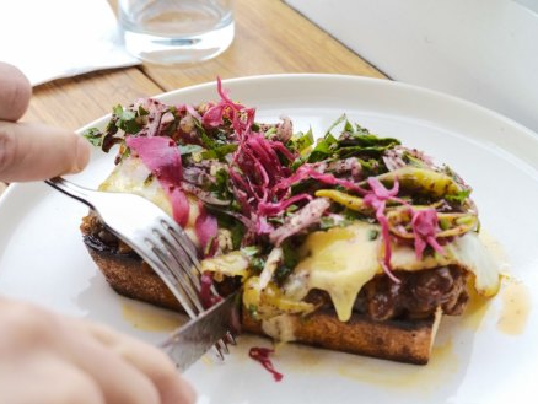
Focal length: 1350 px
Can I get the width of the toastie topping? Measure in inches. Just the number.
3.3

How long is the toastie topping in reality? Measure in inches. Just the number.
6.6

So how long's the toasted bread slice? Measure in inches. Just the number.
5.3

